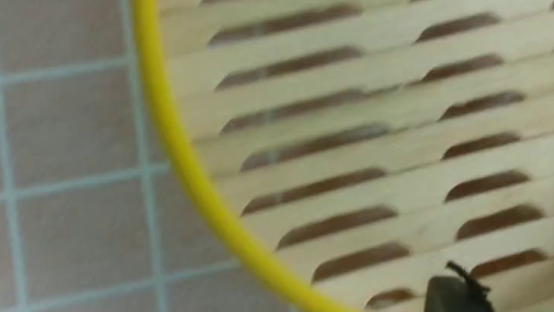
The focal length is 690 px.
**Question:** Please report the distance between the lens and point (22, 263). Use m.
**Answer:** 0.248 m

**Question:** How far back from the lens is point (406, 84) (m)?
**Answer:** 0.250 m

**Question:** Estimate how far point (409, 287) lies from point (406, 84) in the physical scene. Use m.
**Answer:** 0.073 m

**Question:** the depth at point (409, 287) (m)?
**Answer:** 0.245 m

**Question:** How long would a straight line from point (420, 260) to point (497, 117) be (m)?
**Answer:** 0.059 m

